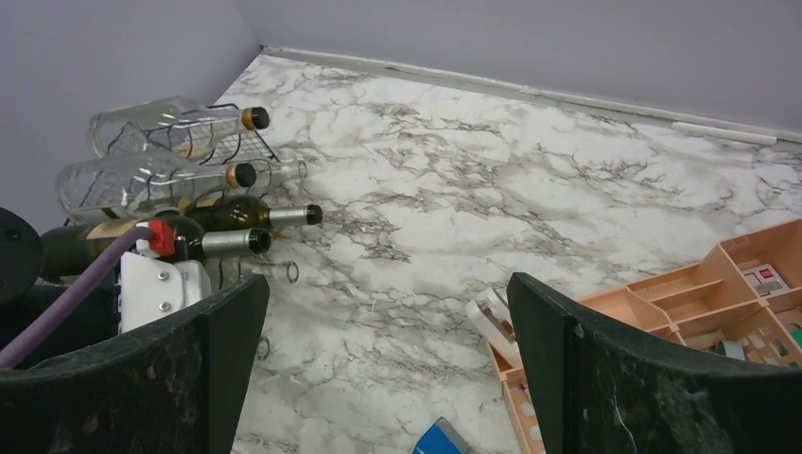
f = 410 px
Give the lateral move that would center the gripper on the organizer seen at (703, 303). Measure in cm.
Right by 32 centimetres
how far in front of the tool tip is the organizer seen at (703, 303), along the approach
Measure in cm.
Approx. 14 centimetres
